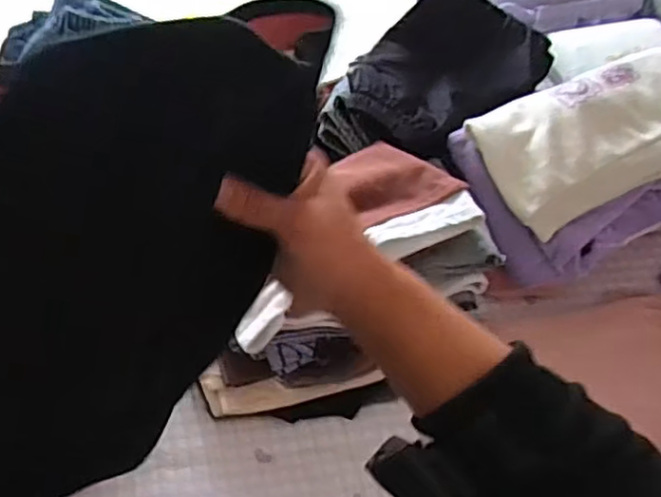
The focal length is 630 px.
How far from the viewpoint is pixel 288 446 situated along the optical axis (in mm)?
902

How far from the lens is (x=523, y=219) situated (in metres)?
1.00

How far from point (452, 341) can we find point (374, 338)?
41 millimetres

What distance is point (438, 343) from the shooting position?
356 millimetres

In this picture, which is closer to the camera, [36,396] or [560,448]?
[560,448]

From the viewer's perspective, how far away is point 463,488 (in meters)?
0.37

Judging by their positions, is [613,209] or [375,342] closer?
[375,342]

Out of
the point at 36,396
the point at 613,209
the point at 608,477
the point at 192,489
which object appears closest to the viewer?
the point at 608,477

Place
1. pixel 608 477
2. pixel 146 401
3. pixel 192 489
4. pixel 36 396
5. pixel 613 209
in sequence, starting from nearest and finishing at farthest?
1. pixel 608 477
2. pixel 36 396
3. pixel 146 401
4. pixel 192 489
5. pixel 613 209

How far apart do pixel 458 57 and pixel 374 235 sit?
0.47 meters

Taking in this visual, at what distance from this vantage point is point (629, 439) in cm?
35.5

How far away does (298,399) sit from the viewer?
900 mm

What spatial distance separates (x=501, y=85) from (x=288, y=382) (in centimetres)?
64.8

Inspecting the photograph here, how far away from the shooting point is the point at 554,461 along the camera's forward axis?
35.1 cm

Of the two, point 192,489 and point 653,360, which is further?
point 653,360

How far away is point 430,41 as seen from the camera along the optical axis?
1190 millimetres

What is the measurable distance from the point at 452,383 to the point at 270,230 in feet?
0.42

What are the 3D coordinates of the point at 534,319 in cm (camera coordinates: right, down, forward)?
(31.7, 12.2, 112.1)

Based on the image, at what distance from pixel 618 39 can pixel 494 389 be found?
1.31 m

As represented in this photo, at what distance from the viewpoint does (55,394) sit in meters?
0.46

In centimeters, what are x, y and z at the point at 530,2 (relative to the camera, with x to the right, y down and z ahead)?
(38.9, -50.2, 145.2)

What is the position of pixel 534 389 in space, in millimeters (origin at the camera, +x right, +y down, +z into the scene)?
(102, 76, 359)

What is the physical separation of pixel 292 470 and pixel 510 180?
525mm
